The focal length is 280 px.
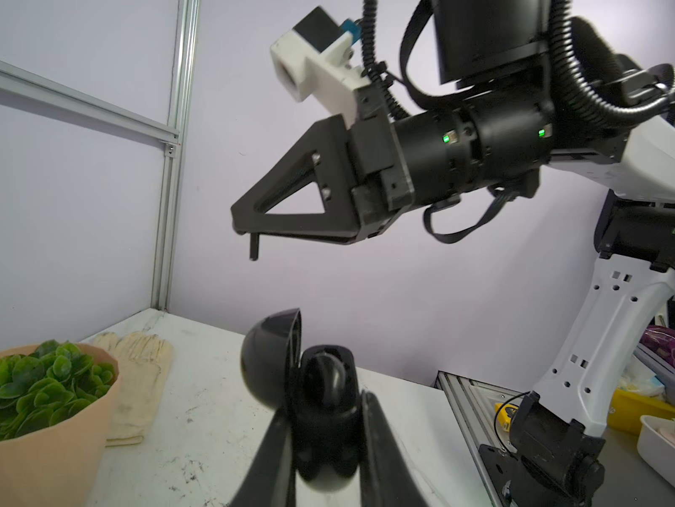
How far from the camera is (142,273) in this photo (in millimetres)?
665

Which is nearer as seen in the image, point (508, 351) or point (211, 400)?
point (211, 400)

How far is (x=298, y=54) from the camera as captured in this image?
18.8 cm

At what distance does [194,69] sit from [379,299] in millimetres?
658

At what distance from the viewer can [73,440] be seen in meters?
0.238

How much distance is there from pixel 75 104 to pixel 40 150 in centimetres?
8.1

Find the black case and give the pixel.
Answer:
(317, 395)

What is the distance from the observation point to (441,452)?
46.4 cm

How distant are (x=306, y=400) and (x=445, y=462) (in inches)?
18.85

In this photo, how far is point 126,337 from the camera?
530mm

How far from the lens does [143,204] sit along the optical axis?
0.622 metres

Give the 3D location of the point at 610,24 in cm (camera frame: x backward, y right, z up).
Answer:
(-55.7, 52.3, 41.1)

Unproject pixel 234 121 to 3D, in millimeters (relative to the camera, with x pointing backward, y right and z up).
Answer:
(-651, -241, 285)

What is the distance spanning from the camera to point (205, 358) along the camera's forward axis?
1.796 ft

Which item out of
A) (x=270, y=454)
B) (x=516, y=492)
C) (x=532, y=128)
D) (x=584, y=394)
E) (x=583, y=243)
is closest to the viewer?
(x=270, y=454)

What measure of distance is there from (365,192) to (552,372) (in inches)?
14.74

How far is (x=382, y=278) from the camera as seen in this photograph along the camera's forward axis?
2.238 feet

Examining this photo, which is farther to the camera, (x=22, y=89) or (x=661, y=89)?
(x=22, y=89)
